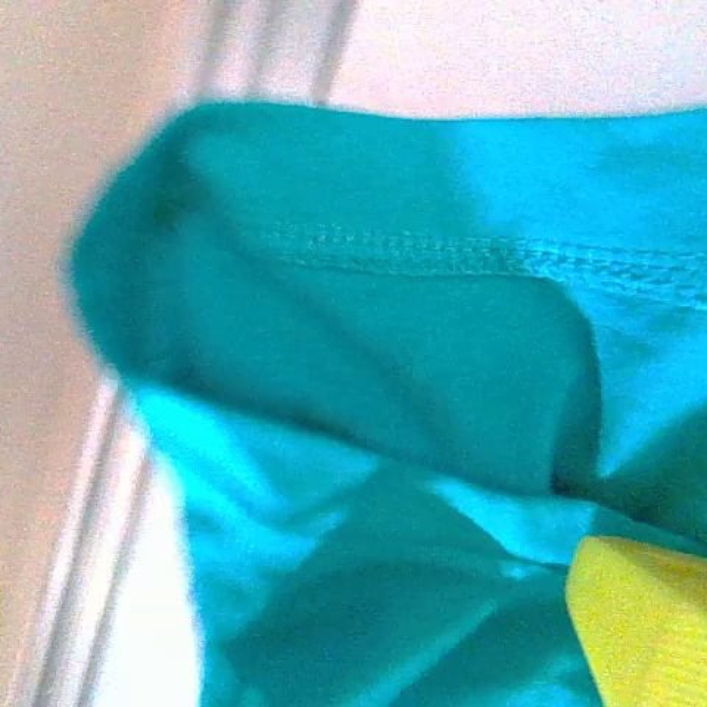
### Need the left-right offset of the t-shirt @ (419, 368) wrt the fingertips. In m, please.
Right: 0.035 m

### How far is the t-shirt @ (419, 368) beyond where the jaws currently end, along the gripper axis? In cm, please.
6.1 cm

